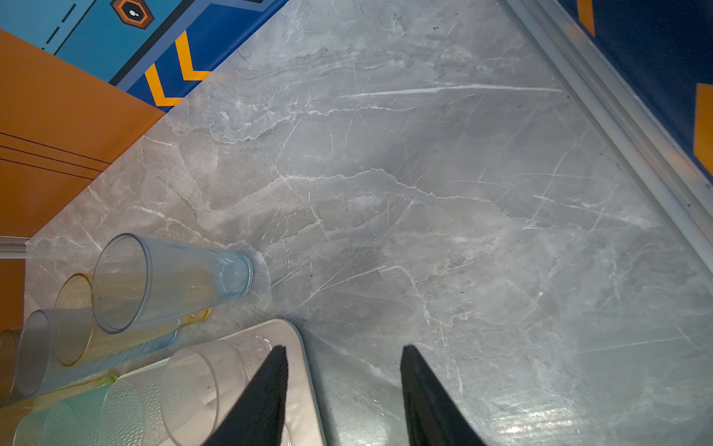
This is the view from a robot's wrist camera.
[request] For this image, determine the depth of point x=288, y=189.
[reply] The depth is 34.0 centimeters.
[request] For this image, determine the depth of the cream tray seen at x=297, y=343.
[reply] The depth is 29.8 centimeters.
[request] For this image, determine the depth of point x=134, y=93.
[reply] The depth is 46.2 centimeters.
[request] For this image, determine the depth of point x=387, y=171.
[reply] The depth is 28.7 centimeters.
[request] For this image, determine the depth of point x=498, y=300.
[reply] The depth is 22.7 centimeters.
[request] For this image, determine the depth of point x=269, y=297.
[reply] The depth is 32.8 centimeters.
